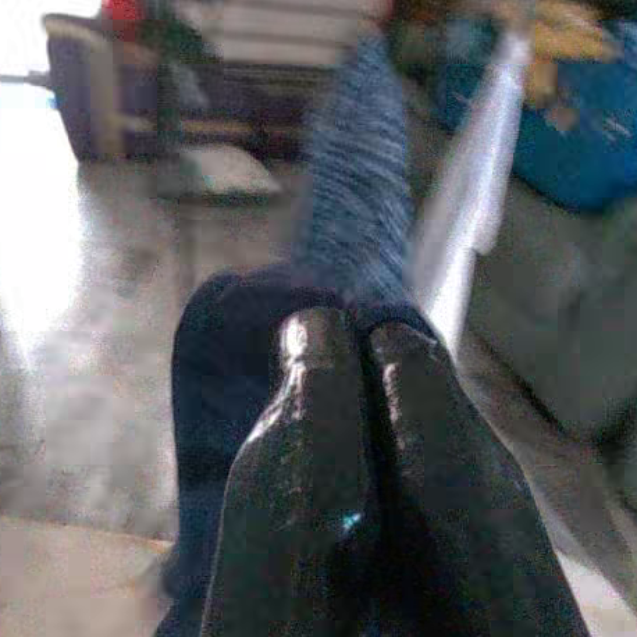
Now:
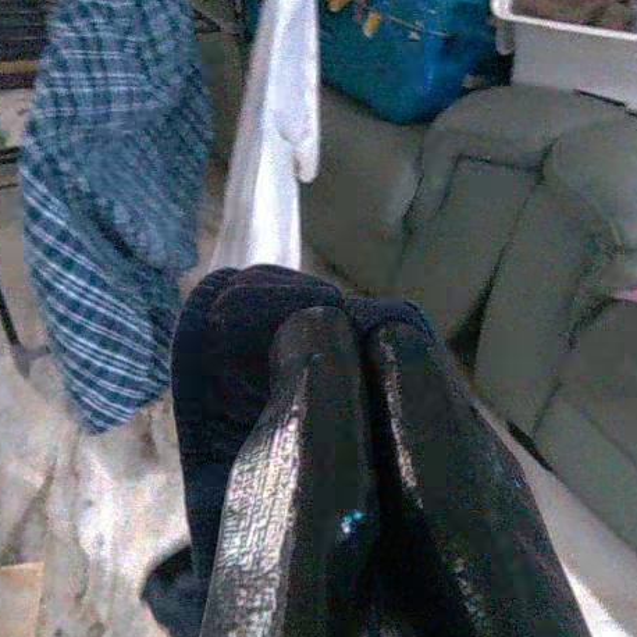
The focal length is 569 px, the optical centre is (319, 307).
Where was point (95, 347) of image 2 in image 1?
hidden
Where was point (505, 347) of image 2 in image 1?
out of view
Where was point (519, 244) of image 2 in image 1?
out of view
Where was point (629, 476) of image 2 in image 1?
out of view
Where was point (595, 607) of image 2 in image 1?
out of view
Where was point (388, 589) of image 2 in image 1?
on the gripper
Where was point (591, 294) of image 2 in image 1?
out of view
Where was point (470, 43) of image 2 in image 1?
out of view
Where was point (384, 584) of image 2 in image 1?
on the gripper
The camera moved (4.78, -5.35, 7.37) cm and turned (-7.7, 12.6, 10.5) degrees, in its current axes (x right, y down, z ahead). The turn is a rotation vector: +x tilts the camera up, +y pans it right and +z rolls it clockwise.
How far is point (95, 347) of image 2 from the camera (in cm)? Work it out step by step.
Match in image 1: hidden, so can't triangulate
Estimated depth ~ 58.5 cm
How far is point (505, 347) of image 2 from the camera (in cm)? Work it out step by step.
Match in image 1: out of view, so can't triangulate
Estimated depth ~ 96.9 cm
